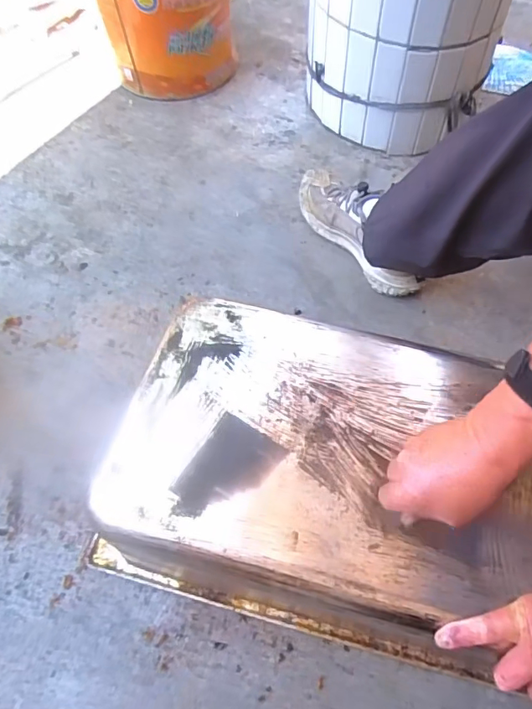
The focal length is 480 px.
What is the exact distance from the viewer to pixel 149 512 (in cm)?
48.2

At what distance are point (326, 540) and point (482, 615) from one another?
14.8 centimetres

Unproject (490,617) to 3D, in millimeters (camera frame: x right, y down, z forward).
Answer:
(193, 223, 405)

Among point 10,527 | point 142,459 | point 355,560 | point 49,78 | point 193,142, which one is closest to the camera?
point 355,560

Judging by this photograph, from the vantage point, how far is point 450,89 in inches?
31.51

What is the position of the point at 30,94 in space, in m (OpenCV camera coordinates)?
(-0.915, -1.031, 1.944)

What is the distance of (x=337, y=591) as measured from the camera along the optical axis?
0.442 meters

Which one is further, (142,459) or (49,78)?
(49,78)

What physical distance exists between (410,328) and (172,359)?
15.22 inches

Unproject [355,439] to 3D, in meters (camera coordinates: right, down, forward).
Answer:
(0.097, 0.088, 0.505)

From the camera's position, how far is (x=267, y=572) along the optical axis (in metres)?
0.459

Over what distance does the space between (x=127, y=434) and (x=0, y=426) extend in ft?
0.961

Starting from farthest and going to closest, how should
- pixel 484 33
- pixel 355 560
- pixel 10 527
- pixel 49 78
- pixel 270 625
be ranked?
1. pixel 49 78
2. pixel 484 33
3. pixel 10 527
4. pixel 270 625
5. pixel 355 560

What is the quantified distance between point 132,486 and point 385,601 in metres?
0.260

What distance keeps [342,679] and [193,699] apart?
0.162 metres

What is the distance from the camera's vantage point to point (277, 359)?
0.553m

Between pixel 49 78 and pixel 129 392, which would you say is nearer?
pixel 129 392

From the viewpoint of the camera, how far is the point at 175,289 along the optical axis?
2.665ft

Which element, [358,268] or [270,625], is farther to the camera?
[358,268]

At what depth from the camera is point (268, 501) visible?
1.574 ft

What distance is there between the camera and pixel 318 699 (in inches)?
21.36

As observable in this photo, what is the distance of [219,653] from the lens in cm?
56.8

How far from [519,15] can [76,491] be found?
1426 mm
